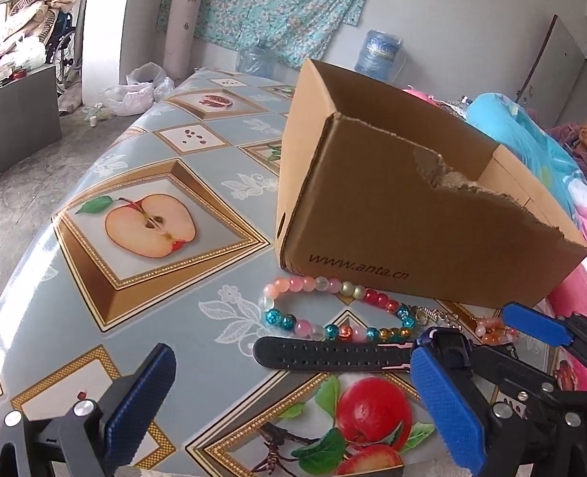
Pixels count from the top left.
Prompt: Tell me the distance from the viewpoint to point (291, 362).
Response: About 14.7 centimeters.

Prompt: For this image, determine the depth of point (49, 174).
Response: About 83.0 centimeters.

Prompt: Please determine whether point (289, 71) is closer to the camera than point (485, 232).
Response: No.

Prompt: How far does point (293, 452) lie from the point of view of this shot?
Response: About 11.3 centimeters.

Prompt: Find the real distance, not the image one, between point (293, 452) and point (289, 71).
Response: About 215.0 centimeters.

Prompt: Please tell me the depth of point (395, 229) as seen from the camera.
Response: About 16.7 centimeters.

